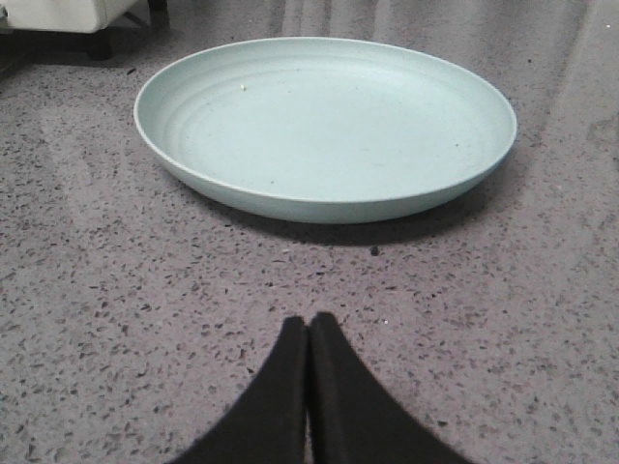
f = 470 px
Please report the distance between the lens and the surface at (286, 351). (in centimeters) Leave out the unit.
9.4
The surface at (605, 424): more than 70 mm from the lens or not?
Yes
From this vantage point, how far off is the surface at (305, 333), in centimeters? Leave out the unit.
10.1
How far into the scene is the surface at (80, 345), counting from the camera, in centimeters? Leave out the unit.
15.9
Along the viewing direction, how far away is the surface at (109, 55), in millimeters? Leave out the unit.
366
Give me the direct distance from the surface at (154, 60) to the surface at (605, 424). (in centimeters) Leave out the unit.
36.1
